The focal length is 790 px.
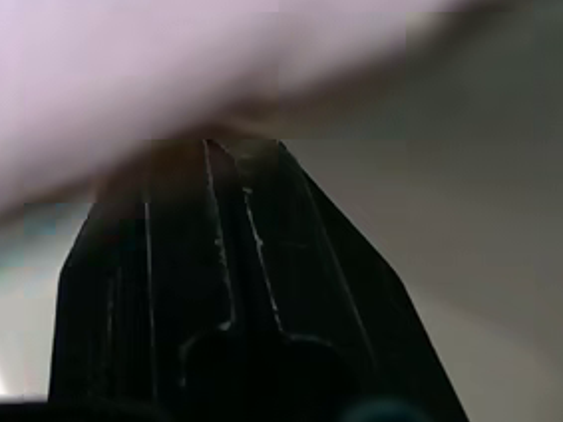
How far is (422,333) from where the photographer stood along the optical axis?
0.070 meters

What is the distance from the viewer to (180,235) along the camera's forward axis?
0.069m

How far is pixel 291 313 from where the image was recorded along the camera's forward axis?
0.066 m

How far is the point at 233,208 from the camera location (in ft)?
0.240
